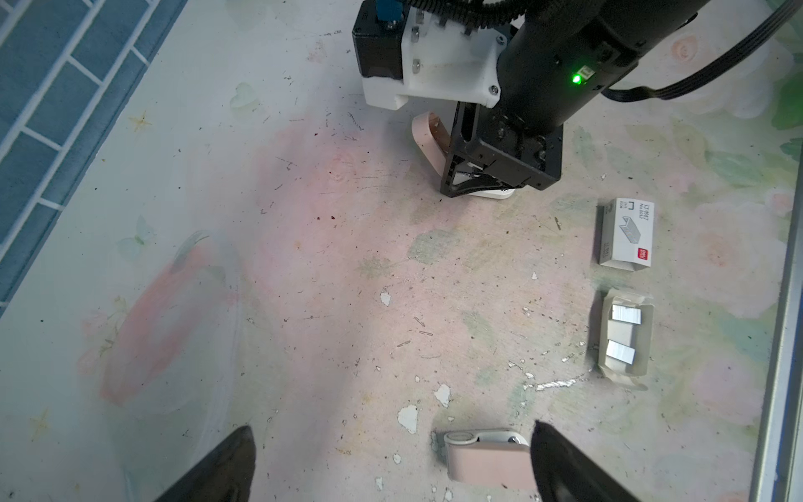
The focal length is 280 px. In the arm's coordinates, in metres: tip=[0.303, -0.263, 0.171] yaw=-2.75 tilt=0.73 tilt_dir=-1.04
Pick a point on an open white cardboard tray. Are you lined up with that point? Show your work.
Open white cardboard tray: at (647, 343)
Spot straight below the gripper: (411, 384)
Error right in the picture: about 0.191 m
Error up in the picture: about 0.030 m
Picture right, in the arm's axes = (cos(yaw), sin(yaw)) = (cos(-2.75), sin(-2.75)) = (-0.924, -0.382)
Picture up, in the arm's axes = (-sin(yaw), cos(yaw)) = (0.382, -0.924)
Move = error right * picture right + error up * picture up = 0.191 * (-0.924, -0.382) + 0.030 * (0.382, -0.924) = (-0.165, -0.101) m
New position = tip + move = (0.303, -0.263) + (-0.165, -0.101) = (0.138, -0.364) m
Length of the move = sqrt((-0.165)^2 + (-0.101)^2) = 0.193 m
Lined up (within 0.02 m)? 0.193 >= 0.02, so no
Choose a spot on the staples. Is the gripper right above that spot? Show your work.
Staples: at (621, 352)
Spot straight below the gripper: (411, 384)
Error right in the picture: about 0.174 m
Error up in the picture: about 0.024 m
Picture right, in the arm's axes = (cos(yaw), sin(yaw)) = (cos(-2.75), sin(-2.75)) = (-0.924, -0.382)
Picture up, in the arm's axes = (-sin(yaw), cos(yaw)) = (0.382, -0.924)
Move = error right * picture right + error up * picture up = 0.174 * (-0.924, -0.382) + 0.024 * (0.382, -0.924) = (-0.152, -0.089) m
New position = tip + move = (0.303, -0.263) + (-0.152, -0.089) = (0.151, -0.352) m
Length of the move = sqrt((-0.152)^2 + (-0.089)^2) = 0.176 m
Lined up (within 0.02 m)? 0.176 >= 0.02, so no
